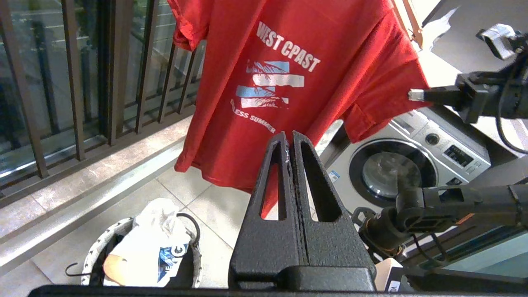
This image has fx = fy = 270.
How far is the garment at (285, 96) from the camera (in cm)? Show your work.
Actual size ≈ 43.1 cm
Edge pixels: (197, 96), (406, 96)
Apparent size = 406 - 197 = 209 px
Distance from the camera = focal length · actual size / apparent size = 270 · 43.1 / 209 = 55.7 cm
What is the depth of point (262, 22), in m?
0.499
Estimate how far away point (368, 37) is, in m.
0.456
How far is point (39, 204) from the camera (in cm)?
83.9
